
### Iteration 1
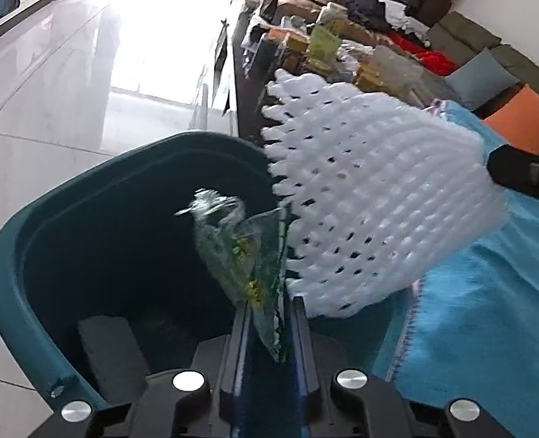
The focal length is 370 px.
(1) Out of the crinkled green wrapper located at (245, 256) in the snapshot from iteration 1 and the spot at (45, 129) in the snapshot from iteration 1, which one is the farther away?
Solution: The spot at (45, 129) in the snapshot from iteration 1.
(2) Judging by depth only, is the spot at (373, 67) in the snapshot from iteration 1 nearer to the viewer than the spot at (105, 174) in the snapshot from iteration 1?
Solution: No.

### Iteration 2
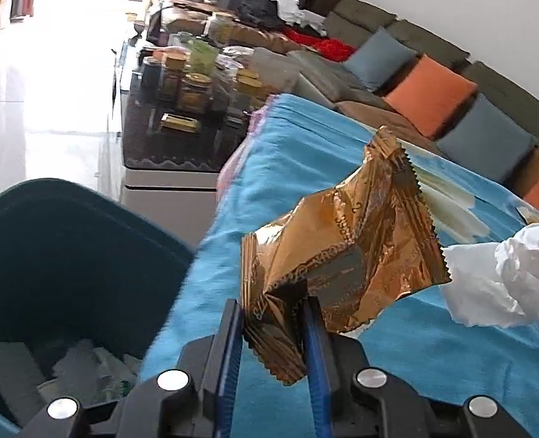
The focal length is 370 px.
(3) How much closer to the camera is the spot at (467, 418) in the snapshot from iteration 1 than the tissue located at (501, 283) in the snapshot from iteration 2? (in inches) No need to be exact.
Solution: 4 inches.
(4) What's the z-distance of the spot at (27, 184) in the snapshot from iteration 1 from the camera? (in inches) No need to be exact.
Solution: About 37 inches.

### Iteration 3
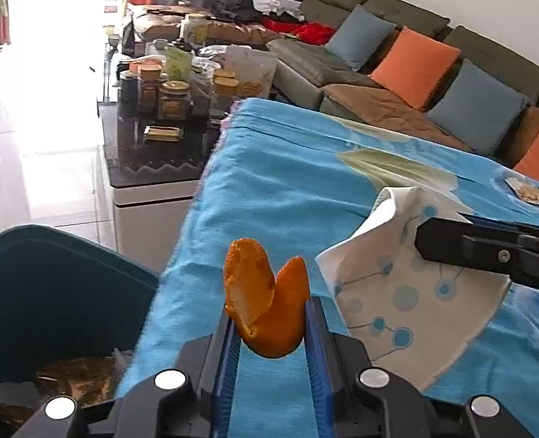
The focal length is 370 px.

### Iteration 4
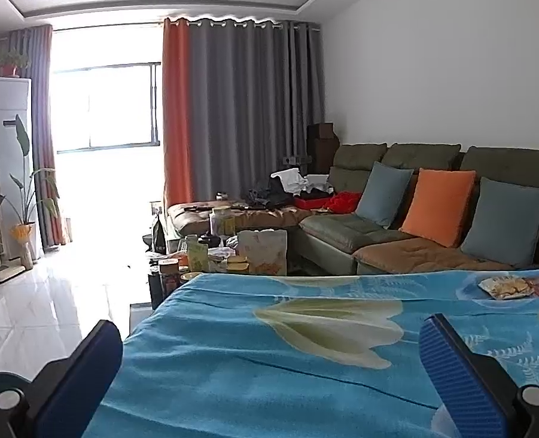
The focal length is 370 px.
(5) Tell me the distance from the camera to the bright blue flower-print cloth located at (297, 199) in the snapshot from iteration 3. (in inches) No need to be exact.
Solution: About 12 inches.
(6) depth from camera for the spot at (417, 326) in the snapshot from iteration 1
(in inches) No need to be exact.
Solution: About 6 inches.
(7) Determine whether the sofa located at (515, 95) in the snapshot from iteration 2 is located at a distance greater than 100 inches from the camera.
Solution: No.
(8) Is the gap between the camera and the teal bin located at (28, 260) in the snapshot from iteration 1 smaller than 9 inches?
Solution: Yes.
